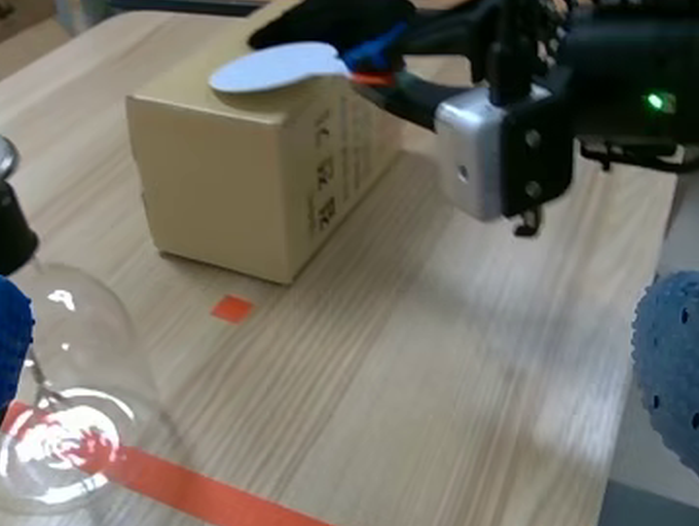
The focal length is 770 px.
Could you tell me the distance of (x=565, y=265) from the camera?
0.45 meters

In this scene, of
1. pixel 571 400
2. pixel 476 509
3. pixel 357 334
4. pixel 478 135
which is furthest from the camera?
pixel 357 334

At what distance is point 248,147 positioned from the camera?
1.290 feet

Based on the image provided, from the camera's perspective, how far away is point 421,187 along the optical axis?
52.3 centimetres

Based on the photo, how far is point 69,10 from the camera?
229.9 cm

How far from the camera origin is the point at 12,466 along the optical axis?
0.30 m

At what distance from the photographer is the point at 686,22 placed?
291 millimetres

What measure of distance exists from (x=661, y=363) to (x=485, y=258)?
1.158ft

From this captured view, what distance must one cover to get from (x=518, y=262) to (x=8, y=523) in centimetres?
30.2

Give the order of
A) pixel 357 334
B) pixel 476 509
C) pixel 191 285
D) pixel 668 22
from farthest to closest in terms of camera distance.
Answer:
pixel 191 285
pixel 357 334
pixel 476 509
pixel 668 22

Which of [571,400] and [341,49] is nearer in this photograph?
[571,400]

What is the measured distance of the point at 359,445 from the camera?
0.35m

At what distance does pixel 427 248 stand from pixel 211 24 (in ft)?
1.49

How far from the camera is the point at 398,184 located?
52.8cm

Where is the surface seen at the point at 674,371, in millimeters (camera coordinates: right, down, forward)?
(42, 14, 103)

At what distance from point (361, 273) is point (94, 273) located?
162 mm

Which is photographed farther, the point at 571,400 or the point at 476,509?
the point at 571,400

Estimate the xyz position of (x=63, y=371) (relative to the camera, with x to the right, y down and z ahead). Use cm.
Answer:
(-11.5, 4.3, 29.7)

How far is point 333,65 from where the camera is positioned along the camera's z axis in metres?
0.39

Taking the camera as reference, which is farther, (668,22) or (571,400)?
(571,400)

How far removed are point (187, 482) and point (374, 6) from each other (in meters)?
0.31

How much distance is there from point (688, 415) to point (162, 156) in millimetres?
362

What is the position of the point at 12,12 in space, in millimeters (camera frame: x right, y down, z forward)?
(-991, -739, 2170)
